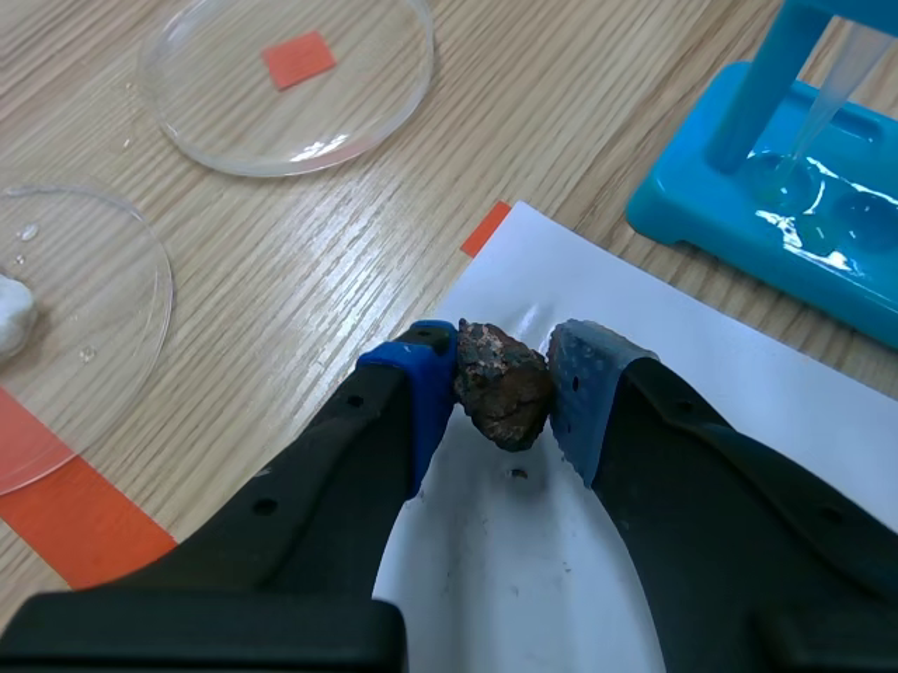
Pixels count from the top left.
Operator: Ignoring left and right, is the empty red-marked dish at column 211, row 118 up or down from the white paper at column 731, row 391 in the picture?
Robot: up
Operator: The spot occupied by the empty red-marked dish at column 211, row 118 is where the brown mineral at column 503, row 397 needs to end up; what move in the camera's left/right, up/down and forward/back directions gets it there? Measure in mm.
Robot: 86 millimetres to the left; 82 millimetres up; 43 millimetres forward
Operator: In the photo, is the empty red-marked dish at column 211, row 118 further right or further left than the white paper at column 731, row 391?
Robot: left
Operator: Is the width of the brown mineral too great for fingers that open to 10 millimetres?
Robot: yep
